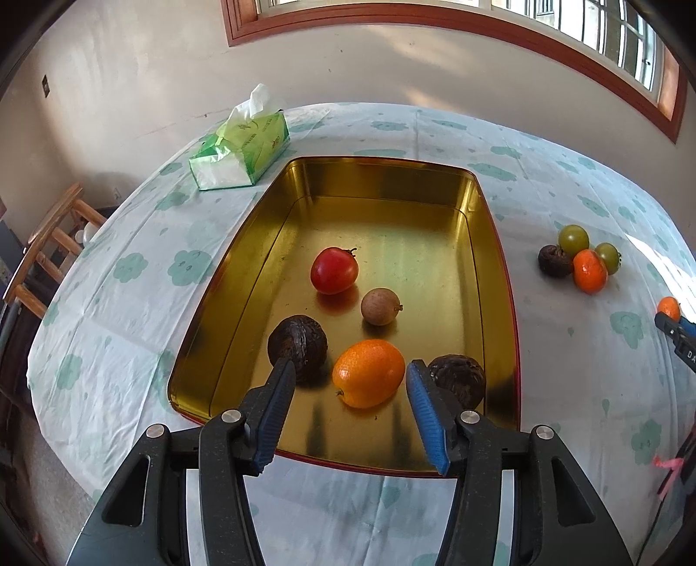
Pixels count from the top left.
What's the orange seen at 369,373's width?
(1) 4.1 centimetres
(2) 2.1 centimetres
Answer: 1
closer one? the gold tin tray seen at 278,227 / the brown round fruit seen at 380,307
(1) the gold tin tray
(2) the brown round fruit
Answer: 2
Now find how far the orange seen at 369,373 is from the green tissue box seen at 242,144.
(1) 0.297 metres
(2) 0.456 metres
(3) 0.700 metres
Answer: 1
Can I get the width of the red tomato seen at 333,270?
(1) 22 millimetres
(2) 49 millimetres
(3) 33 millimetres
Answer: 3
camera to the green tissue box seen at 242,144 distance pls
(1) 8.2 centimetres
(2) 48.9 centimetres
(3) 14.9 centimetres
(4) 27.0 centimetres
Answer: 4
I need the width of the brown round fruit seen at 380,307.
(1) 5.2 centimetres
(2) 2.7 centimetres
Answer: 2
